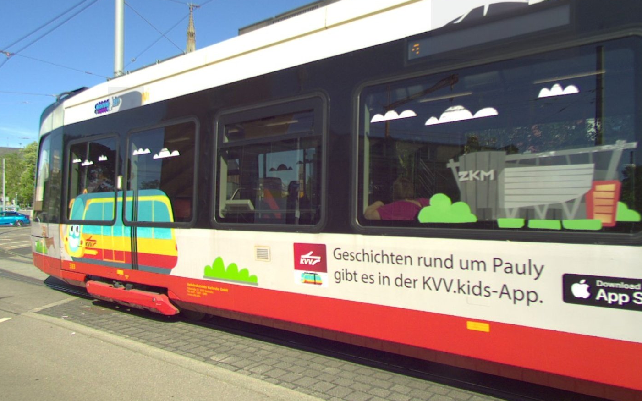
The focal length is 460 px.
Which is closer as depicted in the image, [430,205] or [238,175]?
[430,205]

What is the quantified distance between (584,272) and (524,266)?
1.10 feet

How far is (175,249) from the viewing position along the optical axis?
525 centimetres

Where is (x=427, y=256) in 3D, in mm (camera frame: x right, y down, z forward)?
(789, 412, 3503)

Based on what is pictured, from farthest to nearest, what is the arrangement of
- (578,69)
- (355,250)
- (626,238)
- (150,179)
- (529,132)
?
(150,179), (578,69), (355,250), (529,132), (626,238)

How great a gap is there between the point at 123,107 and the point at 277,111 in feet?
9.25

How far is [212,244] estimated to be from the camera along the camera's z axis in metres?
4.88

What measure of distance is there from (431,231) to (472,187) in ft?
1.43

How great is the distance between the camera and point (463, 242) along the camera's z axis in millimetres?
3344

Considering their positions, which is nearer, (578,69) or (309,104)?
(309,104)

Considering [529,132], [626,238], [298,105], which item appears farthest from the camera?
[298,105]

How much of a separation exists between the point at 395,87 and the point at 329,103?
684mm

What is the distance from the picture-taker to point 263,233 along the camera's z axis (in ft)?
14.6

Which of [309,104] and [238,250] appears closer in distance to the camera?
[309,104]

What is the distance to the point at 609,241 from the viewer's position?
2857 millimetres

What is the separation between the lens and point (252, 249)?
14.9ft

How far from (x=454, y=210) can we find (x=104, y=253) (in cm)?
491

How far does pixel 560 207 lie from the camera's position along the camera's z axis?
3.03 metres

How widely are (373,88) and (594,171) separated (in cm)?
166

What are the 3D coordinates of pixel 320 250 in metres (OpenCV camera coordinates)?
(-0.01, 0.43, 4.04)

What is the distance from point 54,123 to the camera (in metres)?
7.49

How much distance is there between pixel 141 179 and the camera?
19.0ft

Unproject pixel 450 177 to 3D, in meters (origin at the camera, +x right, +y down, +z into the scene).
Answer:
(0.95, -0.16, 3.47)
